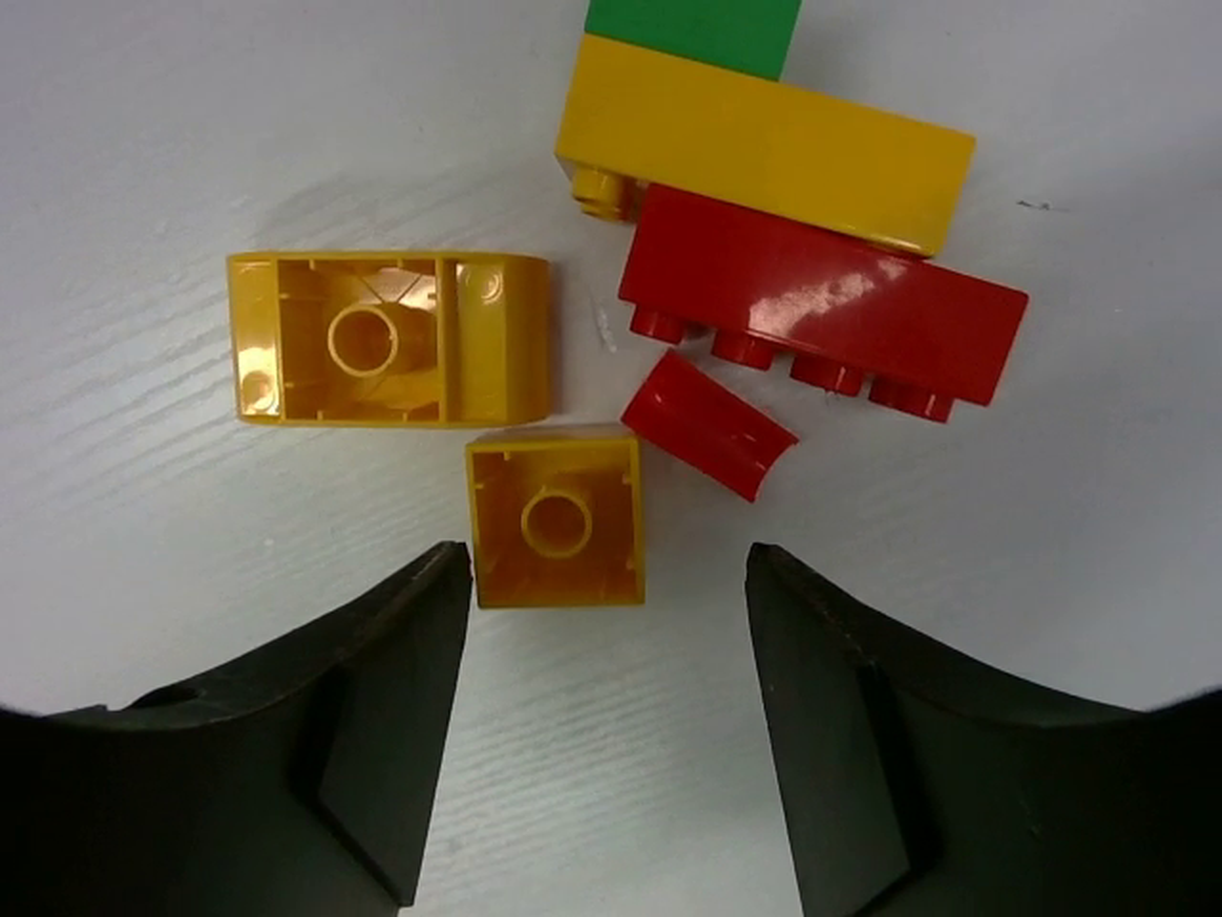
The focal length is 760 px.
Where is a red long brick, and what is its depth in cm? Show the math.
Pixel: (823, 302)
Opposite edges: (631, 252), (1004, 362)
Apparent size = √((1004 - 631)² + (362 - 252)²) = 389 px
Physical size ≈ 6.2 cm
Distance from the camera = focal length · physical size / apparent size = 760 · 6.2 / 389 = 12.1 cm
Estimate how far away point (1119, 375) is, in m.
0.148
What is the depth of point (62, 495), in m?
0.165
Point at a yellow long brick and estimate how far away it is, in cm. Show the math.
Pixel: (764, 142)
Opposite edges: (564, 115), (953, 213)
Apparent size = √((953 - 564)² + (213 - 115)²) = 401 px
Physical size ≈ 6.2 cm
Distance from the camera = focal length · physical size / apparent size = 760 · 6.2 / 401 = 11.8 cm
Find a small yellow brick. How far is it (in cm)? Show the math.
Pixel: (554, 520)
Opposite edges: (471, 521), (643, 514)
Apparent size = √((643 - 471)² + (521 - 514)²) = 172 px
Physical size ≈ 3.1 cm
Distance from the camera = focal length · physical size / apparent size = 760 · 3.1 / 172 = 13.7 cm
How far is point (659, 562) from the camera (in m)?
0.160
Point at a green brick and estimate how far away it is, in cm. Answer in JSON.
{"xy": [694, 31], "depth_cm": 11.3}
